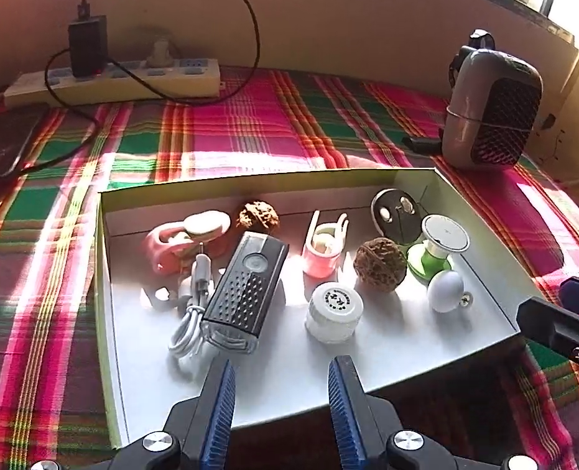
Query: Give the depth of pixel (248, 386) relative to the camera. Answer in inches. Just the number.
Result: 6.5
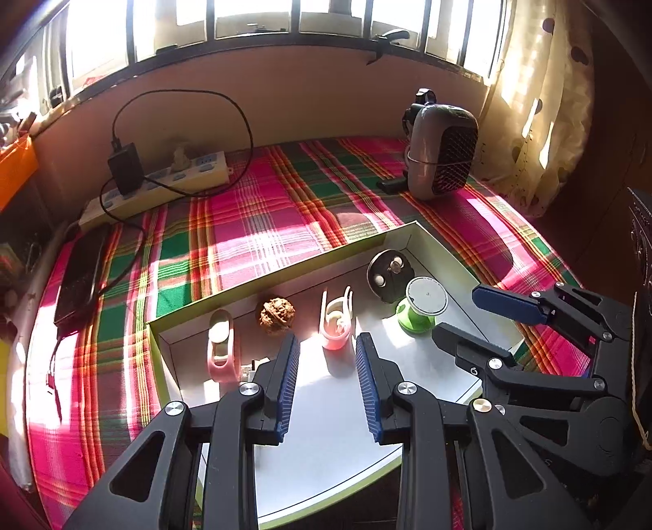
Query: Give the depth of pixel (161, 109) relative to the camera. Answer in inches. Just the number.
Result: 10.9
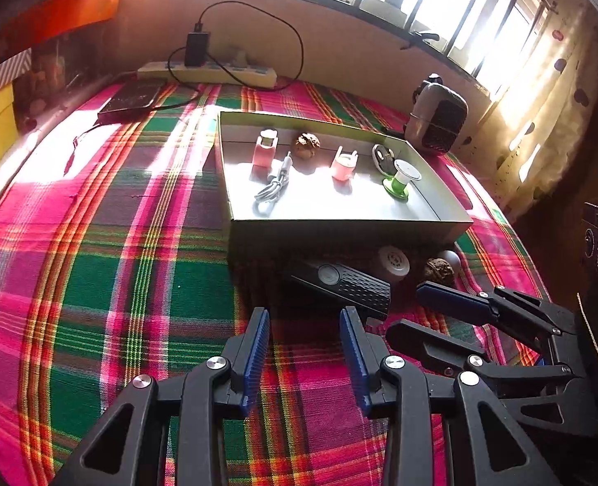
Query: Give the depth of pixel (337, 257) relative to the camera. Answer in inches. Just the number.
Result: 7.0
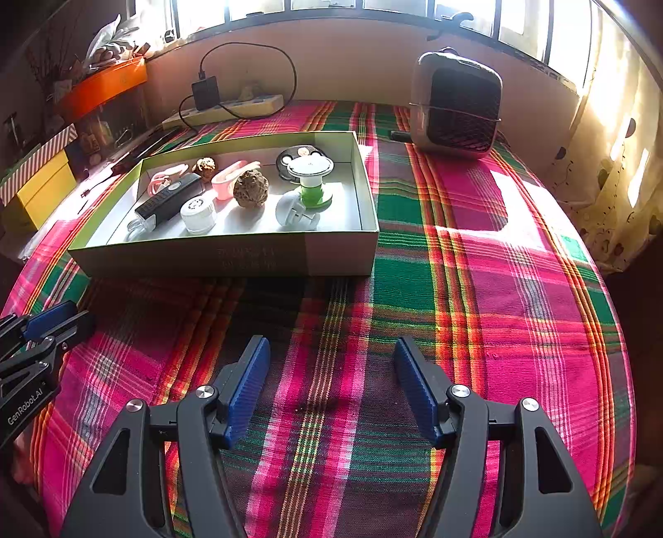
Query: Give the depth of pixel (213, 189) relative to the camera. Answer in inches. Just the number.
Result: 8.5
